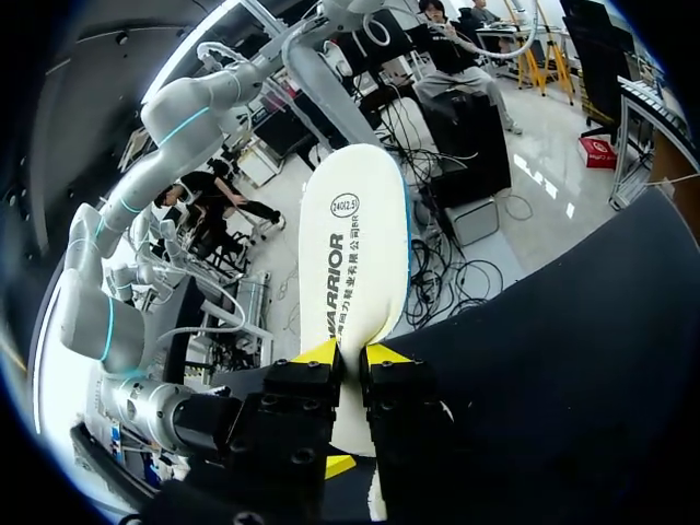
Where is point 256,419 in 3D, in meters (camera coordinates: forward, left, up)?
(0.060, 0.033, -0.056)

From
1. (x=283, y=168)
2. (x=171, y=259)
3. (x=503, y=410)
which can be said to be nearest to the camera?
(x=503, y=410)

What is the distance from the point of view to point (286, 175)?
336.7cm

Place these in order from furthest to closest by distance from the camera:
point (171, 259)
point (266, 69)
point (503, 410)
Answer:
point (171, 259)
point (266, 69)
point (503, 410)

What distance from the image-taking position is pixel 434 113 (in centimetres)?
102.4

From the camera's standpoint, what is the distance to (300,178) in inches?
115.79

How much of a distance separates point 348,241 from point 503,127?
83.46 inches

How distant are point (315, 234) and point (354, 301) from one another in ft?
0.15

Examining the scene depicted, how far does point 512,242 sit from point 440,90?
106.7 cm

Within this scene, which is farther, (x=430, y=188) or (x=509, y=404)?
(x=430, y=188)

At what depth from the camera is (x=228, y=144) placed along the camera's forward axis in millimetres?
5306

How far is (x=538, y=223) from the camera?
928mm

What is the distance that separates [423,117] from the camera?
3.764 feet

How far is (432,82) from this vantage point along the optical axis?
131.2cm

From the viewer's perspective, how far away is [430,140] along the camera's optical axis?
1799 mm

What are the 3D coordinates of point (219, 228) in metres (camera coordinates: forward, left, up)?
(2.363, 1.545, 0.337)

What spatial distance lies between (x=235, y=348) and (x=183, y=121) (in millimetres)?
1733

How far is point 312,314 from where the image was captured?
131 millimetres

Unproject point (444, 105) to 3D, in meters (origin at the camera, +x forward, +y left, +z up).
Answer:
(0.980, -0.498, 0.817)

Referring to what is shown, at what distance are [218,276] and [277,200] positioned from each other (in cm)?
146.6

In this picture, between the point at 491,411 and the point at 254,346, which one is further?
the point at 254,346

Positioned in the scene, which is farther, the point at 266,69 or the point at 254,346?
the point at 254,346

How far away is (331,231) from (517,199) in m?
1.41
